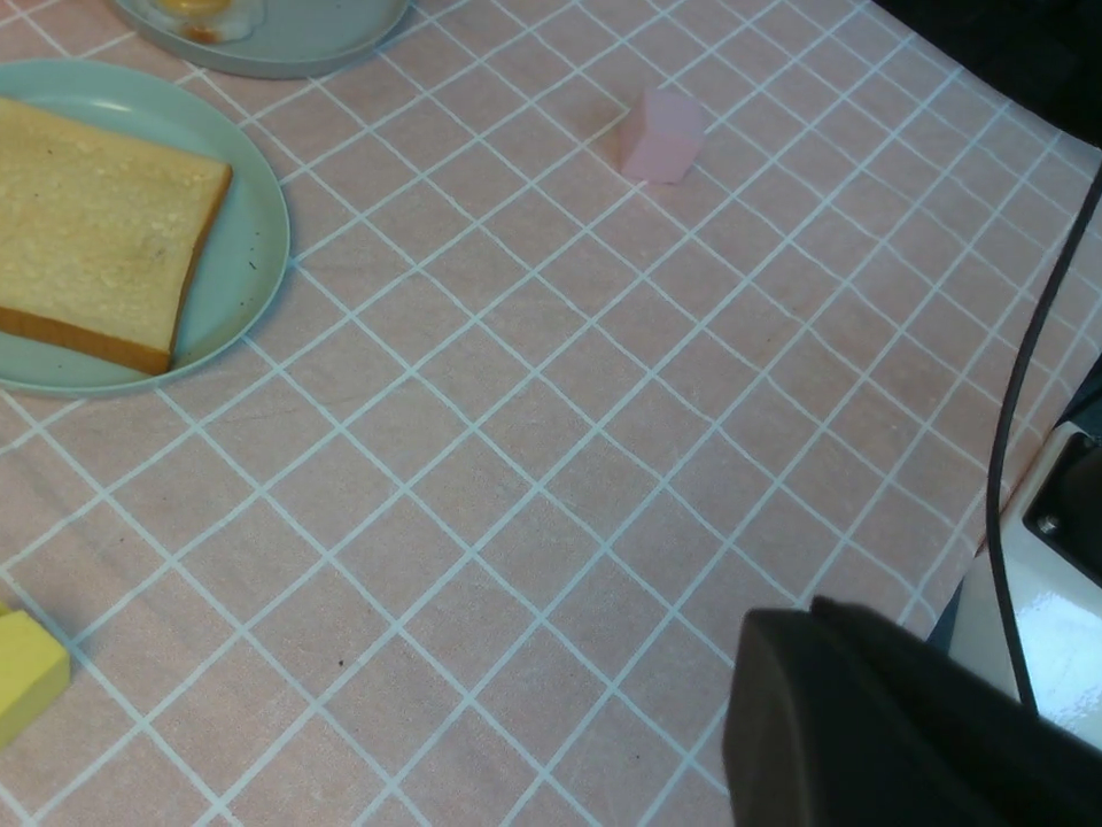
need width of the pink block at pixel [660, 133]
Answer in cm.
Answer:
5.5 centimetres
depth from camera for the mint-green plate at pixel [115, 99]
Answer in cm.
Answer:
55.6 centimetres
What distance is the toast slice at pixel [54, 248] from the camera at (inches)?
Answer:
18.2 inches
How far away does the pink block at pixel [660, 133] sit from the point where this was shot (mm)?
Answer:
625 millimetres
